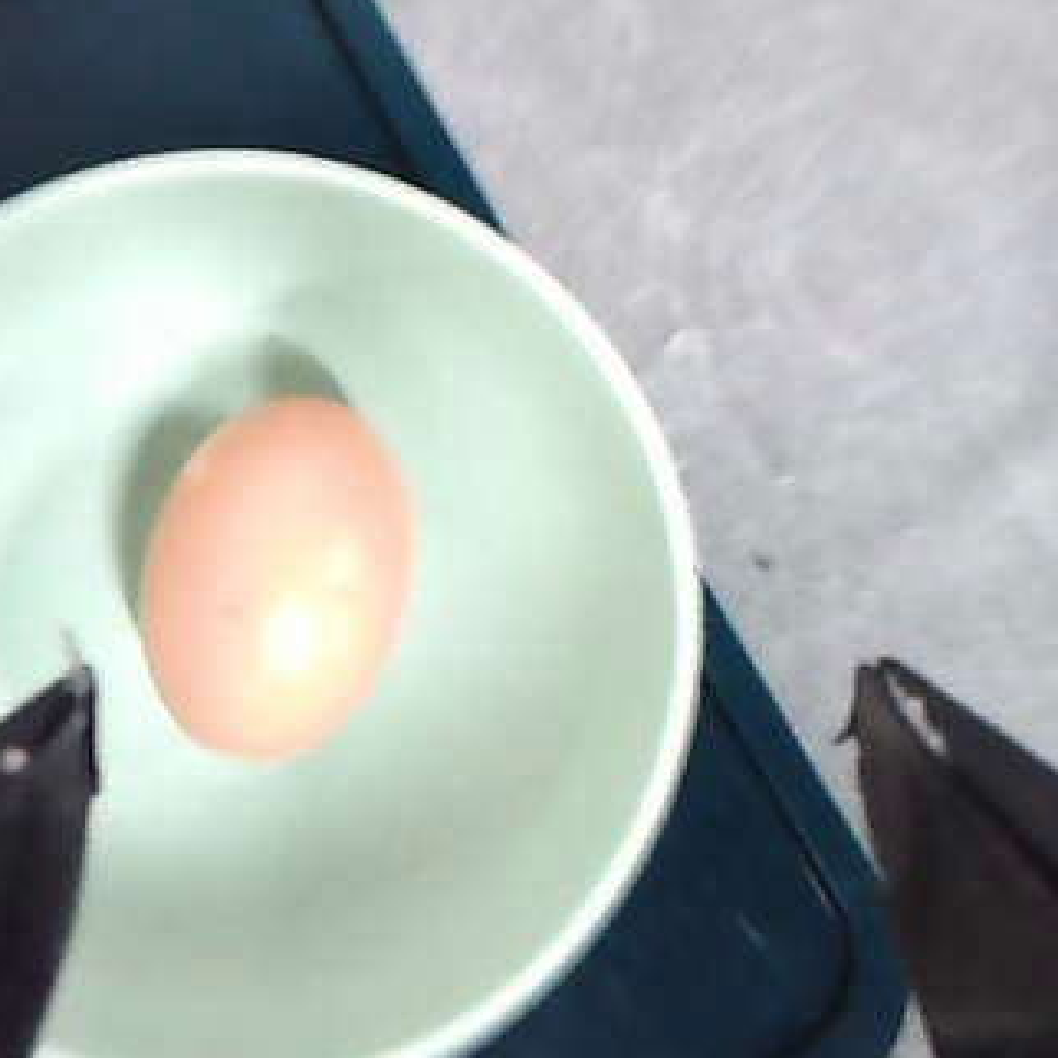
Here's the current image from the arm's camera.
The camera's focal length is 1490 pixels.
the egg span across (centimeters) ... 4.4
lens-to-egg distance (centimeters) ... 25.5
